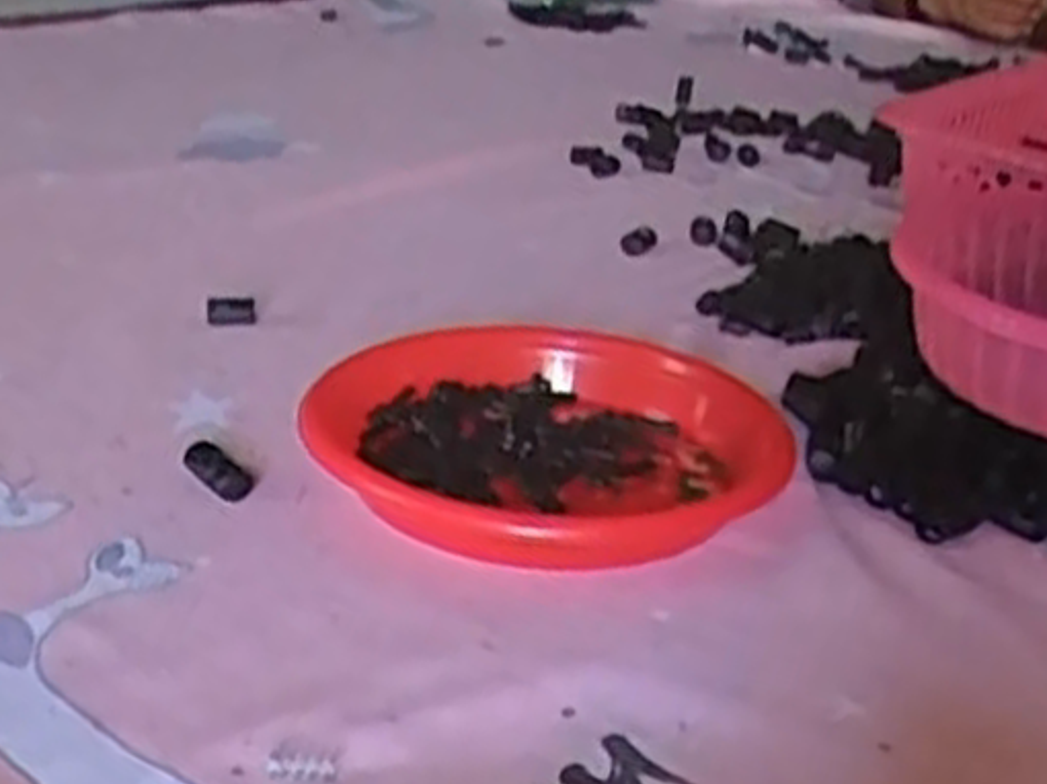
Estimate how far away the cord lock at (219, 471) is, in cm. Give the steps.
Edge pixels: (187, 446), (248, 496)
True size ≈ 2.6 cm
Size in pixels = √((248 - 187)² + (496 - 446)²) = 79 px
Focal length ≈ 1500 px
Depth = focal length × true size / size in pixels = 1500 × 2.6 / 79 = 49.4 cm
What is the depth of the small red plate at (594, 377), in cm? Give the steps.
Edge pixels: (303, 447), (797, 447)
True size ≈ 17.3 cm
Size in pixels = 797 - 303 = 494 px
Depth = focal length × true size / size in pixels = 1500 × 17.3 / 494 = 52.5 cm
